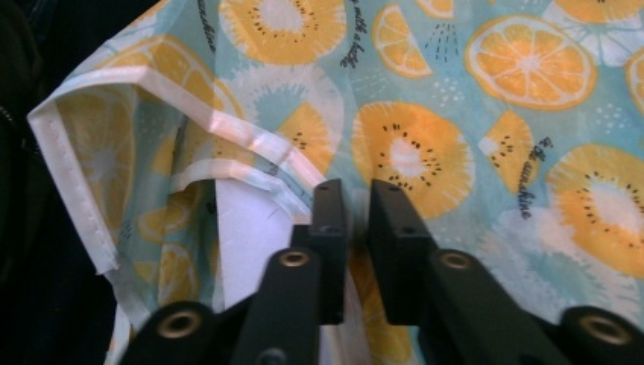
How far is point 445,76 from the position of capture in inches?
5.84

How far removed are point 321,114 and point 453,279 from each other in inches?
2.92

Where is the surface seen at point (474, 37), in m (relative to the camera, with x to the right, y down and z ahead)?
(0.072, -0.068, 0.154)

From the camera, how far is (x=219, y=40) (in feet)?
0.411

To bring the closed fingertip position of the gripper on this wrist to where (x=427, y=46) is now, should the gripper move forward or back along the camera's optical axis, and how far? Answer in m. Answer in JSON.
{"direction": "forward", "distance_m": 0.039}

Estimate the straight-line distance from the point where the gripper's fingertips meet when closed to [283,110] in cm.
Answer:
3.9

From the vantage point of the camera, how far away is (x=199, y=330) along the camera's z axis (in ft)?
0.175

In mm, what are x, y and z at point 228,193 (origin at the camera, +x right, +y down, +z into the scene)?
(-30, 4, 108)

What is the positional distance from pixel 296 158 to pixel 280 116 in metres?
0.022

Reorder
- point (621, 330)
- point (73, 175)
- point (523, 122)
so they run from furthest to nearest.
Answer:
point (523, 122)
point (73, 175)
point (621, 330)

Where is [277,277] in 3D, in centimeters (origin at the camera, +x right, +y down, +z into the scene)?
(-0.8, 1.8, 6.2)

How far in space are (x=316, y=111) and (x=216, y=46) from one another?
4.6cm

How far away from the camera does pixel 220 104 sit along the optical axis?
0.379ft

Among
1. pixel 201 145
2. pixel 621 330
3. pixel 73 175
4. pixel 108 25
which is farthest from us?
pixel 108 25

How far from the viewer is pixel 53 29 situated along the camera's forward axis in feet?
0.769

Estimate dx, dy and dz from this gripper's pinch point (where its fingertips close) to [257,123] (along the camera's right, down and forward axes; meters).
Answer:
(-0.031, -0.027, 0.001)

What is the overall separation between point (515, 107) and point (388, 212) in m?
0.100

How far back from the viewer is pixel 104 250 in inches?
3.62

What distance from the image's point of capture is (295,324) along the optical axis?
0.053 meters

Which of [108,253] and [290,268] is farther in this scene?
[108,253]

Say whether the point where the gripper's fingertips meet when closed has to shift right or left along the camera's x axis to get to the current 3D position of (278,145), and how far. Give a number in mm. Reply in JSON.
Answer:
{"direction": "left", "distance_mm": 22}

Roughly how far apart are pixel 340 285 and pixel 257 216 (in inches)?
1.57

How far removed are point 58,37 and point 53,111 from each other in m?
0.203

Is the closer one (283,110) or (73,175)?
(73,175)

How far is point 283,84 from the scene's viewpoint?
0.122 metres

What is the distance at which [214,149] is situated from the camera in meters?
0.111

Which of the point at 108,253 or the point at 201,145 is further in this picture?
the point at 201,145
